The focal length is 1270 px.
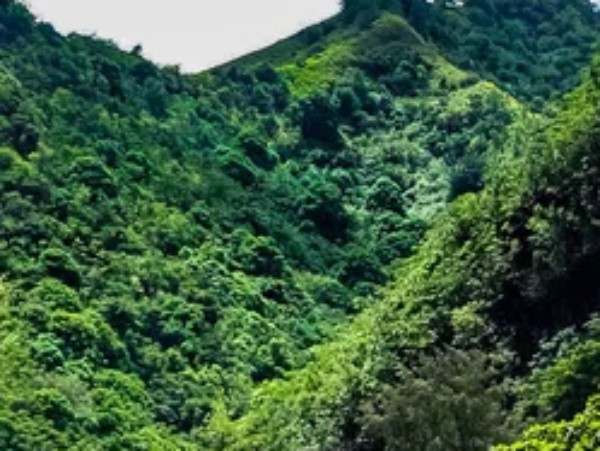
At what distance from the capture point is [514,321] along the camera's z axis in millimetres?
55927

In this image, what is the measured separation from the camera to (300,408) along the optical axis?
72885 mm

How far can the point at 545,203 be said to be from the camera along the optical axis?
5699cm

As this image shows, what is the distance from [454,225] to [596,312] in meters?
16.2

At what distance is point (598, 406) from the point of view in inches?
846

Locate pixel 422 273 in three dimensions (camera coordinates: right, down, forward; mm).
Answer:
(6512, 2546, 67455)

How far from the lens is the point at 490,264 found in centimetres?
5868

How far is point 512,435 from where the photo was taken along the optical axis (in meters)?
40.0

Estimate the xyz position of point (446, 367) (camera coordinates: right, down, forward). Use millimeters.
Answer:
(5044, 4891, 43516)

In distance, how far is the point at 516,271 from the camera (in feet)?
187

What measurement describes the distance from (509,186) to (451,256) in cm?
508

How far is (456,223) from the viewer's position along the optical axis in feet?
220

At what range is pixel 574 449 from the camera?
19.3 meters

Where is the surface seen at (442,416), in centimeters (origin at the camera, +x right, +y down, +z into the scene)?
(454, 611, 4050)
